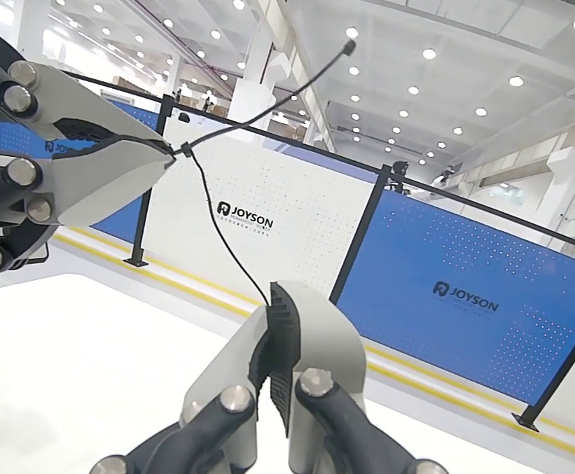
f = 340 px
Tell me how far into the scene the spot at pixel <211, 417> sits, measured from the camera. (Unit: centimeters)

7.4 centimeters.

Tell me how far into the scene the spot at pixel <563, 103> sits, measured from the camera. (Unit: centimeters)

478.2 centimeters.

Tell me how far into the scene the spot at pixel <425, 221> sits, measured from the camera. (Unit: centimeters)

201.0 centimeters.

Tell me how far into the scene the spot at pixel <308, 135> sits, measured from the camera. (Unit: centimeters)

707.5 centimeters.

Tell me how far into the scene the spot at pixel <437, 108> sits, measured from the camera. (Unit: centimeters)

633.9 centimeters.

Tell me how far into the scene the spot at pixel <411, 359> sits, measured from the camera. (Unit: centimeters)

214.2 centimeters.

